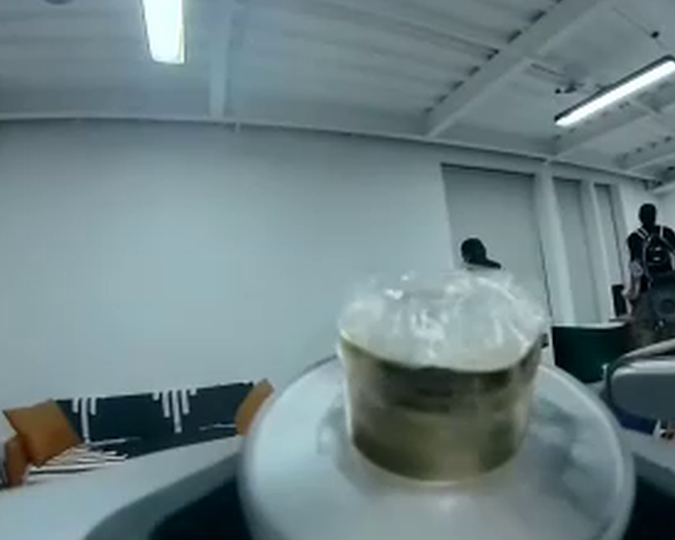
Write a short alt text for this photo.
A wide-angle view of a white-walled room with a plastic-topped item close to the camera.
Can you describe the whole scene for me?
The view looks up across a room with pale walls, a ribbed ceiling and long bright lights. Close to the camera, a short brownish-gold item topped with clear crinkled plastic sits on a round, pale surface. Dark patterned seating with orange cushions is on the left, and two people in dark clothing are on the right.
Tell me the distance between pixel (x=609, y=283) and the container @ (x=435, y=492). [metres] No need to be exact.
Estimated: 5.9 m.
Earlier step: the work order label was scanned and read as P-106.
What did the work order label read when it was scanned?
The work order label read P-106.
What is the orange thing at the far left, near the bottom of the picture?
A cushion
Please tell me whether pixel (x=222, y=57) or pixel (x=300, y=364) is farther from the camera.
Pixel (x=300, y=364) is further away.
